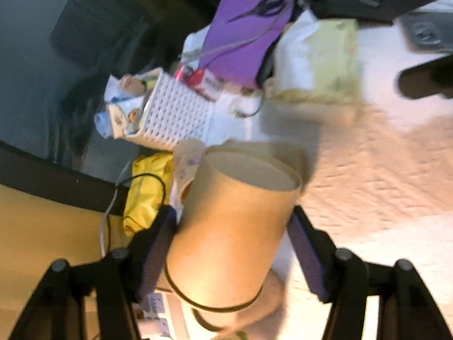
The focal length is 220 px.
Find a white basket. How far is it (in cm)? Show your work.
Location: (176, 114)
Edge pixels: (158, 149), (191, 89)
Apparent size = √((191 − 158)² + (149 − 89)²) = 68 px
Actual size ≈ 10.3 cm
Depth = focal length × actual size / apparent size = 220 × 10.3 / 68 = 33.3 cm
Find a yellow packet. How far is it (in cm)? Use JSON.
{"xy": [145, 192], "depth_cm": 30.1}
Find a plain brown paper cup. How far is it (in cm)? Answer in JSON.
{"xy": [240, 201], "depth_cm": 9.2}
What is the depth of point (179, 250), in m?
0.103
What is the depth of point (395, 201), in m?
0.176
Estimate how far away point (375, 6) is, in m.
0.216
